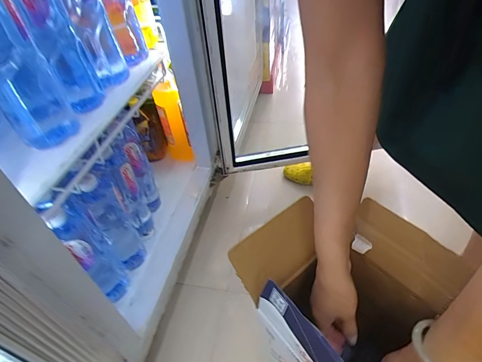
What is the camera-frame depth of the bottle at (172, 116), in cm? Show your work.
Edge pixels: (162, 81), (182, 160)
Real span parallel to the image plane ≈ 24.3 cm
Span in pixels = √((182 − 162)² + (160 − 81)²) = 81 px
Focal length ≈ 310 px
Distance = focal length × real span / span in pixels = 310 × 24.3 / 81 = 93.0 cm
